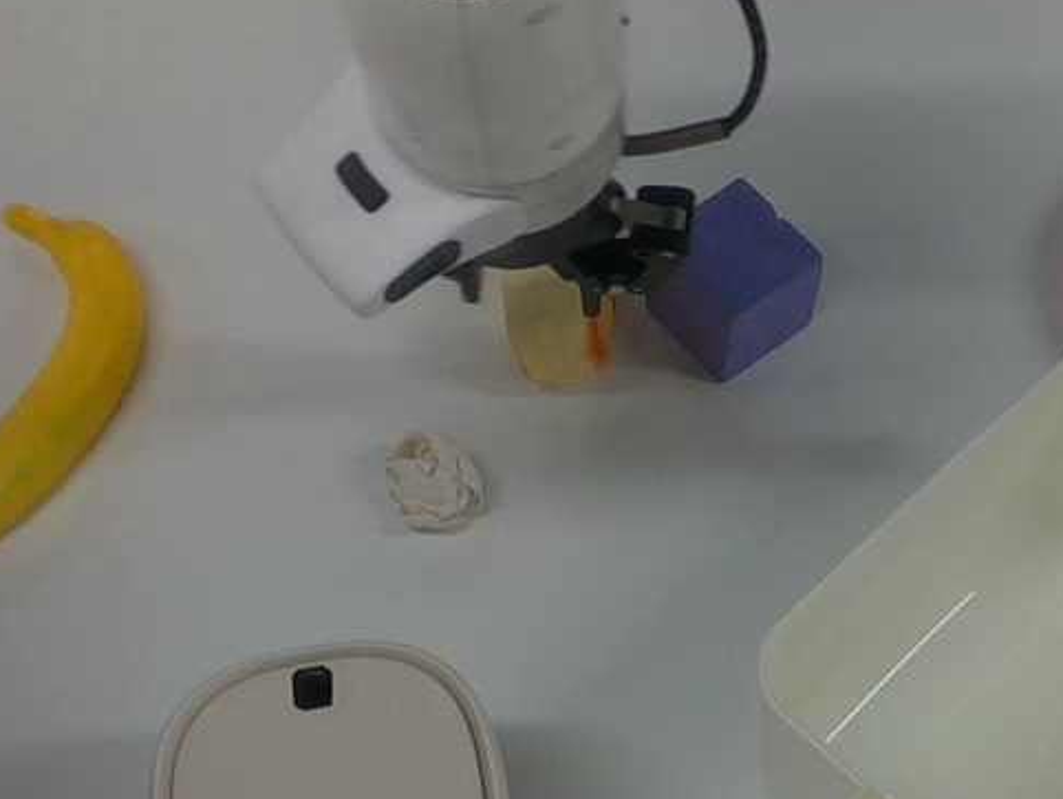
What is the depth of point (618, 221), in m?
0.77
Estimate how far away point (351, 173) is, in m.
0.66
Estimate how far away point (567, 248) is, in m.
0.74
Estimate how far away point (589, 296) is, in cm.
85.2
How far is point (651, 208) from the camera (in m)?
0.78
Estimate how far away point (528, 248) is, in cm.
72.4
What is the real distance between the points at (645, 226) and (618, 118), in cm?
12.3
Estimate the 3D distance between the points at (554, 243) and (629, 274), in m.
0.10
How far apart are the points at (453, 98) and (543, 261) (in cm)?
16.3
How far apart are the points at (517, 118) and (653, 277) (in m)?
0.22
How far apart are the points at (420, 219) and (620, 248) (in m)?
0.18
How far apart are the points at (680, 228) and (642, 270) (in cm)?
3.4
